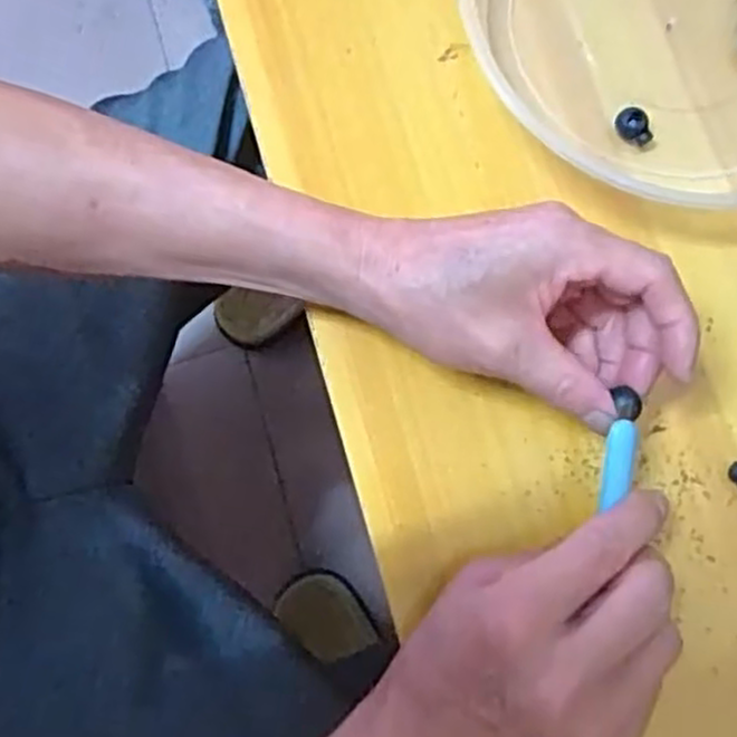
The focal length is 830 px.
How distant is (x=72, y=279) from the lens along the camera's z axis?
1.753 ft

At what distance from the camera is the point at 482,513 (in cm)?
37.8

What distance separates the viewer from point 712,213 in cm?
39.2

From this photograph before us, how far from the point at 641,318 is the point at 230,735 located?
32.7 centimetres

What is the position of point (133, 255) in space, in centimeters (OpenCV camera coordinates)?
(-10.0, -5.0, 35.9)

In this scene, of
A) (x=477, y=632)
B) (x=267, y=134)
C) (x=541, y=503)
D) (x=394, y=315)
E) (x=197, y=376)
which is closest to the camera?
(x=477, y=632)

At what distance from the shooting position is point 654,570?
316 millimetres

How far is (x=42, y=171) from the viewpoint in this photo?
0.345 meters

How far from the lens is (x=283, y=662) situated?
501mm

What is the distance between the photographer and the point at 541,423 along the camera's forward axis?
38.3 centimetres

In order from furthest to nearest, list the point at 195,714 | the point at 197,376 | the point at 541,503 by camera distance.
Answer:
the point at 197,376 → the point at 195,714 → the point at 541,503

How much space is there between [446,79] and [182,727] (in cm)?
37.9

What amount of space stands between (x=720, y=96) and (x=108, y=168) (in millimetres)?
298

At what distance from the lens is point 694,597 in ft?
1.214

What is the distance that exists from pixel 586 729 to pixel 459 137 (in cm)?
26.2

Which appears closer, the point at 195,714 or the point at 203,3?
the point at 195,714

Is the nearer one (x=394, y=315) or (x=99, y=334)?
(x=394, y=315)

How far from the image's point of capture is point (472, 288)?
326mm

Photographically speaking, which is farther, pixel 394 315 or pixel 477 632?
pixel 394 315

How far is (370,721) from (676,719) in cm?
13.4

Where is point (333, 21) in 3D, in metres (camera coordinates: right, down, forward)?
(-0.018, -0.181, 0.417)

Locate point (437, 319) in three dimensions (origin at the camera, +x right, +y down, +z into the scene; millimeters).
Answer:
(28, -20, 331)

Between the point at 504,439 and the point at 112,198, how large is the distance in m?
0.200
